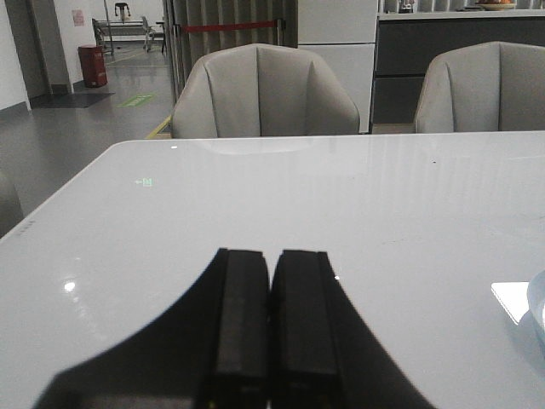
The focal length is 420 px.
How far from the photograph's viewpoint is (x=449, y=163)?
713mm

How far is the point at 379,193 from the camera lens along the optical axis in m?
0.61

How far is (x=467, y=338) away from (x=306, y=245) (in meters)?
0.19

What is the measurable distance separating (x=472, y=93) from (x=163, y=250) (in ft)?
2.88

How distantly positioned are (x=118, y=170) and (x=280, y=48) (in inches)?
24.25

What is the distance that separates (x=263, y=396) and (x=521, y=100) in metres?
1.17

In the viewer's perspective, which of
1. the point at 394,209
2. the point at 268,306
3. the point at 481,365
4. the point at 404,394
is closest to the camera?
the point at 404,394

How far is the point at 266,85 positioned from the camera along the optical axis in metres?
1.14

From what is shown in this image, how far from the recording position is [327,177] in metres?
0.68

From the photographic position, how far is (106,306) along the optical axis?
1.311ft

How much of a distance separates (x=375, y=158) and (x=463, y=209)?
22.2 centimetres

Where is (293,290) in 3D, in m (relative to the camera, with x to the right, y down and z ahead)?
(0.005, 0.024, 0.095)

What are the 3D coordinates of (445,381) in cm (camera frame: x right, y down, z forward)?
(12.7, 14.4, 30.9)

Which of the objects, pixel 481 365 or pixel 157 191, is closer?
pixel 481 365

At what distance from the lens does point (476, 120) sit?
1.04 metres

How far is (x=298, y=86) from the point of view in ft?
3.66

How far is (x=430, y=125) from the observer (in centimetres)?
97.8

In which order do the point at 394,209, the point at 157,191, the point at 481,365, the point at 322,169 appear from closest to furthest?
the point at 481,365 → the point at 394,209 → the point at 157,191 → the point at 322,169

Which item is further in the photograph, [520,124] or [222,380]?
[520,124]

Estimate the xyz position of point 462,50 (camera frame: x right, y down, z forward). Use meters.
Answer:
(0.470, -0.334, 1.044)

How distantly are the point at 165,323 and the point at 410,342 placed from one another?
314 millimetres

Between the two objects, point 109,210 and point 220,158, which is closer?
point 109,210

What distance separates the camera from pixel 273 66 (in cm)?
113.1
